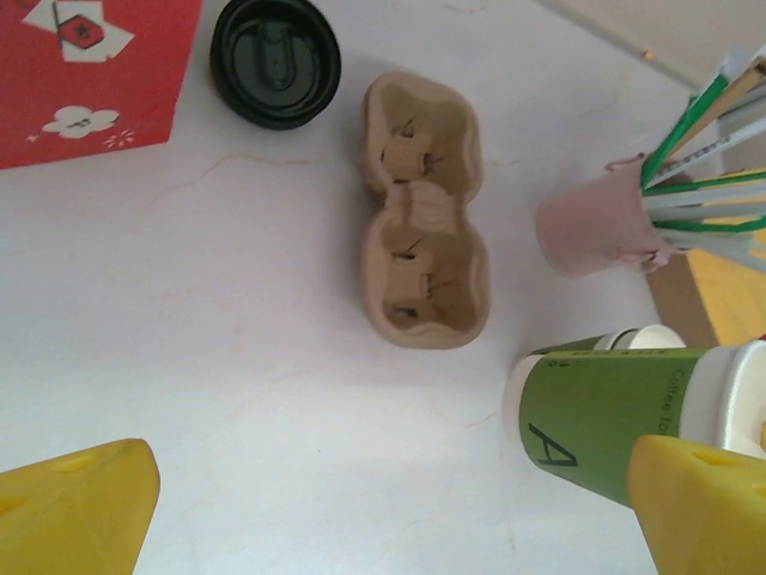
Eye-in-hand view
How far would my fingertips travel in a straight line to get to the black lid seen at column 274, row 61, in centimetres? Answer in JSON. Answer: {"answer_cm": 33.7}
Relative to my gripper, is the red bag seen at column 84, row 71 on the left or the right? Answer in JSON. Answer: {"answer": "left"}
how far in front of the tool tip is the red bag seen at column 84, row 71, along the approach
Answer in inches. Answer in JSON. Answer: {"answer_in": 6.7}
